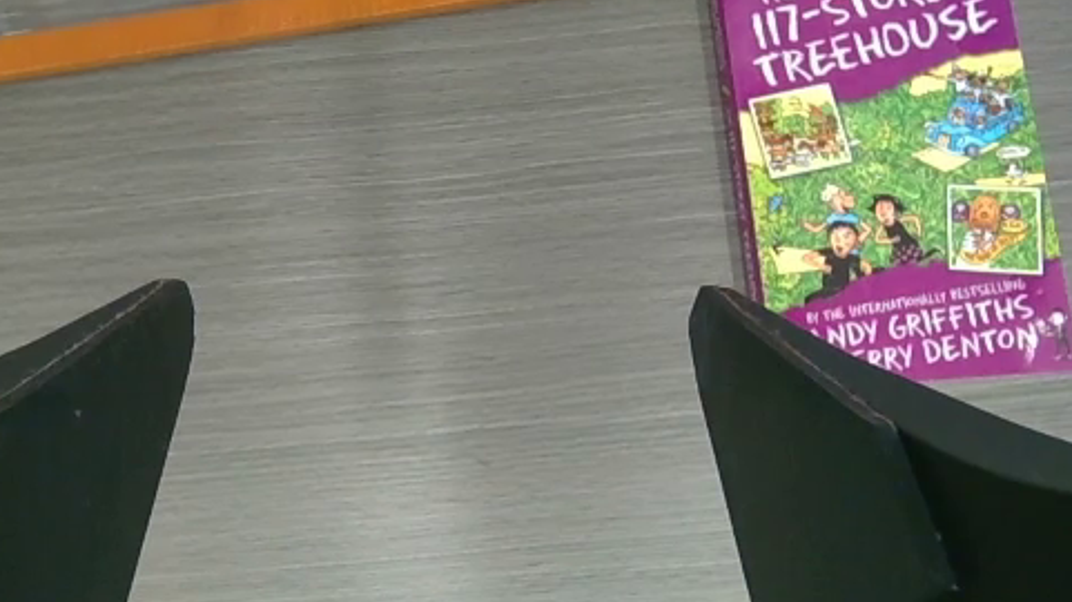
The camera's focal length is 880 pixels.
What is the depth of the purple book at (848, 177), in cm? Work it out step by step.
Real size ≈ 13.3 cm
Edge pixels: (736, 192), (1041, 152)
Apparent size = √((1041 − 736)² + (192 − 152)²) = 308 px
Depth = focal length × real size / apparent size = 880 × 13.3 / 308 = 38.0 cm
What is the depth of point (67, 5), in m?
0.438
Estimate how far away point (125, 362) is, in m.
0.120
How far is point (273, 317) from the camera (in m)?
0.408
